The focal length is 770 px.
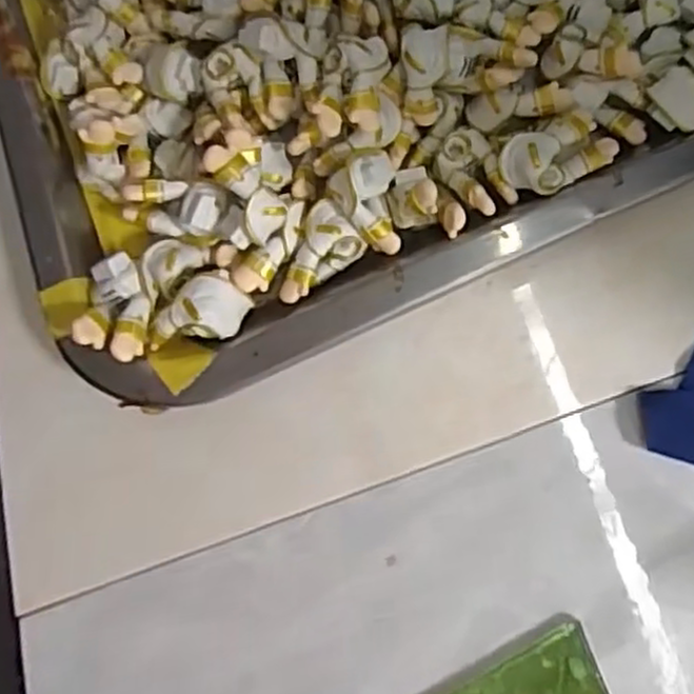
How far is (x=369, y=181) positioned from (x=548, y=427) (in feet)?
0.28

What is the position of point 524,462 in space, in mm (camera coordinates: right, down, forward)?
(50, 30, 221)

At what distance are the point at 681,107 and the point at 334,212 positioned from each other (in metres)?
0.11

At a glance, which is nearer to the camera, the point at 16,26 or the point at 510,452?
the point at 510,452

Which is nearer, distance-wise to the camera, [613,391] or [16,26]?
[613,391]

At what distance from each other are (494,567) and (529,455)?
0.03 metres

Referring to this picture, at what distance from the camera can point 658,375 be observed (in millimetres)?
219

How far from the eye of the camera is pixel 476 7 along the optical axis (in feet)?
0.72

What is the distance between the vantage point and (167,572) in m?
0.23

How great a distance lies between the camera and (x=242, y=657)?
8.92 inches

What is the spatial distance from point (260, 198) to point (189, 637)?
0.12 m

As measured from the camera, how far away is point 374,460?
22.8cm

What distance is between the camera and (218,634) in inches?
9.00

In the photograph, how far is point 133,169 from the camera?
0.24m

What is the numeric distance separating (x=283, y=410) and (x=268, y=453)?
0.040 ft

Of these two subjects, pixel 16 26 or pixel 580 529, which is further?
pixel 16 26

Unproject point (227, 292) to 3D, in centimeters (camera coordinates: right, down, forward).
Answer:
(-3.2, -1.7, 22.4)

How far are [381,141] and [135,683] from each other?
0.16 metres

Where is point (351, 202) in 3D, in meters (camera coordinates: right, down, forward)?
(0.002, -0.042, 0.219)

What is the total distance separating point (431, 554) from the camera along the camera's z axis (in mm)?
223

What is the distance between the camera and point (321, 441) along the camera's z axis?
230 millimetres
